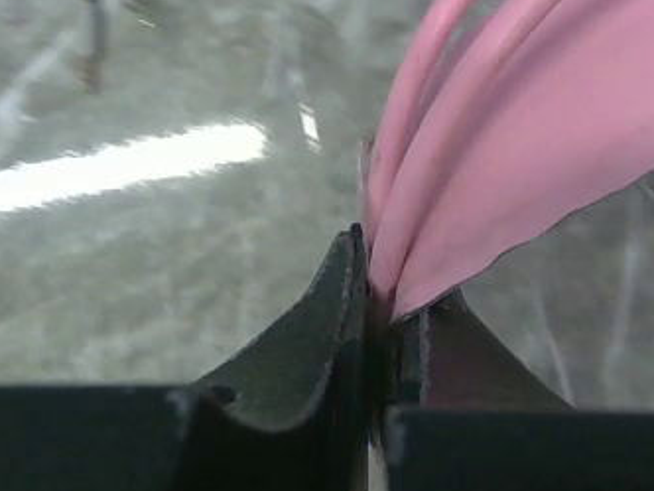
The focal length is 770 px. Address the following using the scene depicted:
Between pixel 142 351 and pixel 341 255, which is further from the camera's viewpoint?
pixel 142 351

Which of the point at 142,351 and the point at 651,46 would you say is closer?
the point at 651,46

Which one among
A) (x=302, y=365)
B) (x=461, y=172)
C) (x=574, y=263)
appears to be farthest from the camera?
(x=574, y=263)

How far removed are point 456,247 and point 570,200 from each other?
0.02 meters

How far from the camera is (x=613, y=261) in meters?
0.31

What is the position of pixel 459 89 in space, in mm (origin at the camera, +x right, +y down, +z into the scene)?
(19, -22, 108)

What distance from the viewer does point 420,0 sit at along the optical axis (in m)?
0.31

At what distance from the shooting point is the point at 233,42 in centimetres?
31.3

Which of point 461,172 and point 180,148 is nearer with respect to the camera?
point 461,172

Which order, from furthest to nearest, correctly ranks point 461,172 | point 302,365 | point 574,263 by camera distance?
point 574,263
point 461,172
point 302,365

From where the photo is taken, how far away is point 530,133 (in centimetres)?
10.7

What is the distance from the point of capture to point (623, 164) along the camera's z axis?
9.8 centimetres

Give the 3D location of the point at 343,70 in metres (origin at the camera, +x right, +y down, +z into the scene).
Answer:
(0.007, -0.072, 0.313)

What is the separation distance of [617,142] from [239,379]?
0.06m

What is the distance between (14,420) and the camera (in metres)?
0.04

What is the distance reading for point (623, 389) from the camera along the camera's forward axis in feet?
1.03

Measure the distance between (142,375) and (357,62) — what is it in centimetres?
14.9

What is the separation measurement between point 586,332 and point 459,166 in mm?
225

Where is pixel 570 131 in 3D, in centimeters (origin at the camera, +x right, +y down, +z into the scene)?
(3.4, -1.6, 10.3)

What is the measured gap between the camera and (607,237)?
1.027 ft

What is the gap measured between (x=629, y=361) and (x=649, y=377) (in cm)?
1.1

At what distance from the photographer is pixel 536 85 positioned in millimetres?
109

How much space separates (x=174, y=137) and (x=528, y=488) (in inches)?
11.64
